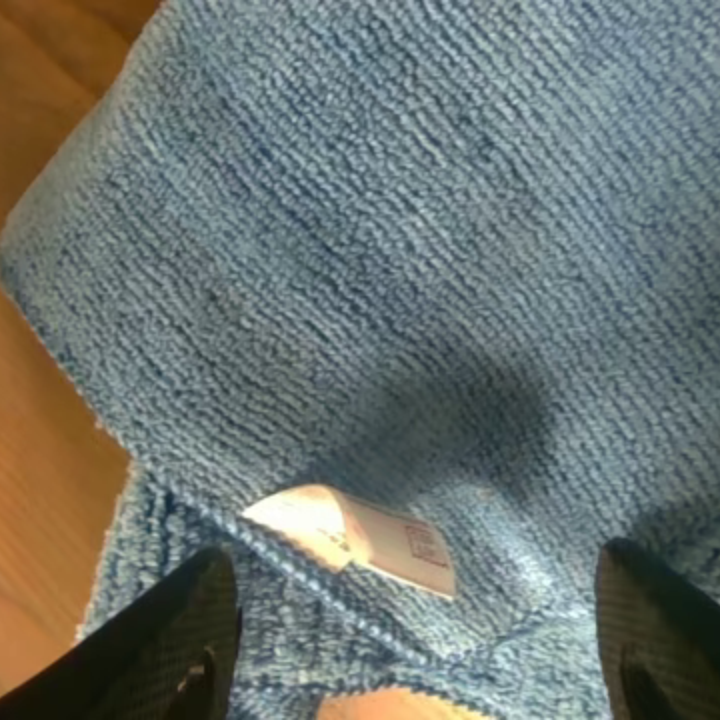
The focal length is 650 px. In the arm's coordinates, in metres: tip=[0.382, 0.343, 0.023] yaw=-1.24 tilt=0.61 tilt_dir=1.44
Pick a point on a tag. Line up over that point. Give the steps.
Tag: at (341, 529)
Going straight down, the gripper lands at: (441, 563)
Gap right in the picture ≈ -0.014 m
Gap up in the picture ≈ 0.006 m
Picture right, in the arm's axes = (cos(yaw), sin(yaw)) = (cos(-1.24), sin(-1.24)) = (0.325, -0.946)
Picture up, in the arm's axes = (-sin(yaw), cos(yaw)) = (0.946, 0.325)
Move = gap right × picture right + gap up × picture up = -0.014 × (0.325, -0.946) + 0.006 × (0.946, 0.325) = (0.001, 0.015) m
New position = tip + move = (0.382, 0.343) + (0.001, 0.015) = (0.383, 0.358) m
Distance to move = √(0.001² + 0.015²) = 0.015 m
Lined up before moving (within 0.02 m)? 0.015 < 0.02, so yes
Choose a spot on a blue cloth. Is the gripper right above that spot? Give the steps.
Blue cloth: at (567, 271)
Going straight down, the gripper lands at: (441, 563)
Gap right in the picture ≈ 0.014 m
Gap up in the picture ≈ 0.047 m
Picture right, in the arm's axes = (cos(yaw), sin(yaw)) = (cos(-1.24), sin(-1.24)) = (0.325, -0.946)
Picture up, in the arm's axes = (-sin(yaw), cos(yaw)) = (0.946, 0.325)
Move = gap right × picture right + gap up × picture up = 0.014 × (0.325, -0.946) + 0.047 × (0.946, 0.325) = (0.049, 0.002) m
New position = tip + move = (0.382, 0.343) + (0.049, 0.002) = (0.431, 0.345) m
Distance to move = √(0.049² + 0.002²) = 0.049 m
Lined up (within 0.02 m)? 0.049 ≥ 0.02, so no
